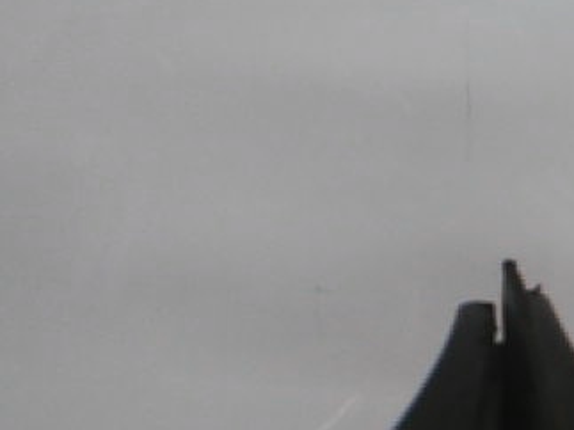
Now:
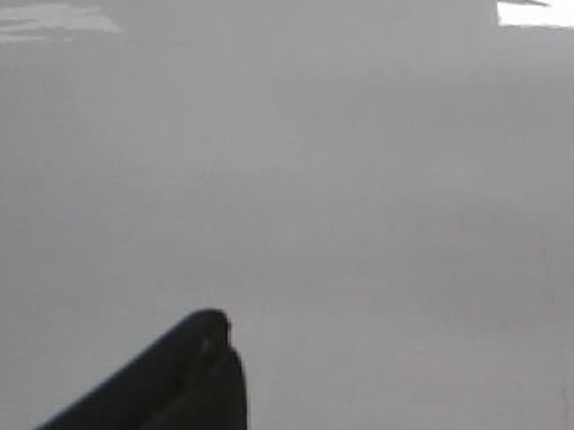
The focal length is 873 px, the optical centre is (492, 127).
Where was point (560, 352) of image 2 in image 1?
[468, 38]
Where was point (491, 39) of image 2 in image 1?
out of view
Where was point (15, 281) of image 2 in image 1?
out of view
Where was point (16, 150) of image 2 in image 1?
out of view
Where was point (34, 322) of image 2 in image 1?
out of view
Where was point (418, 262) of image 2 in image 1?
out of view
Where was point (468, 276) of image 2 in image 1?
out of view
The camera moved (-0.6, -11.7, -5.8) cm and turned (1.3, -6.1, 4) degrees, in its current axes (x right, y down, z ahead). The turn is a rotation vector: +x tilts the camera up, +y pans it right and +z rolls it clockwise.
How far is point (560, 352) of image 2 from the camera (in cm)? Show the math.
In image 1: (468, 38)
Lens distortion: small
With the camera's turn undone = (468, 38) rotated by (-1.3, 6.1, -4) degrees = (556, 56)
Disparity in y = 56 − 352 = -296 px
Pixels from centre = 56 − 127 = -71 px
Depth = (focal length × move down − pixels from centre × move ahead) / disparity = (873 × (-11.7) − (-71) × (-5.8)) / (-296) = (-10214.1 − 411.8) / (-296) = -10625.9 / (-296) = 35.9 cm
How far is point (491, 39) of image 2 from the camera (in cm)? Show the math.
In image 1: out of view, so can't triangulate
Depth ≈ 35.2 cm
